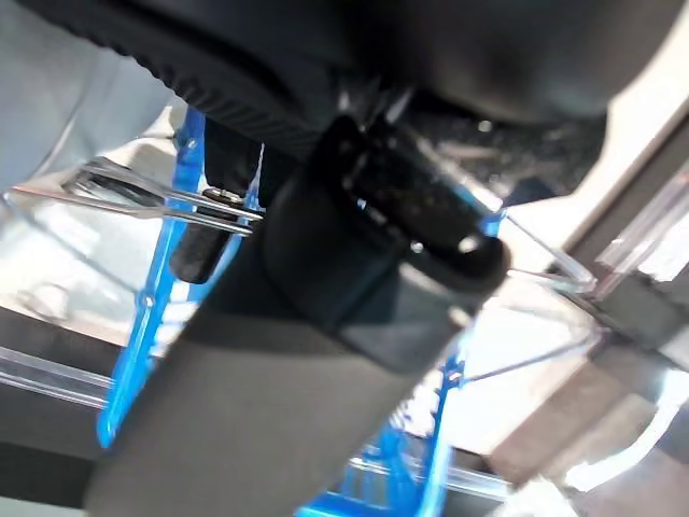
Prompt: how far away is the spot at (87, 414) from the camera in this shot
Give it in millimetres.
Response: Approx. 495 mm.

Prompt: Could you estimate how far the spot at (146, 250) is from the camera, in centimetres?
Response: Approx. 49.4 cm.

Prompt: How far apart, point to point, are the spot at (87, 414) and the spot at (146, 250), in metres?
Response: Approx. 0.268 m.

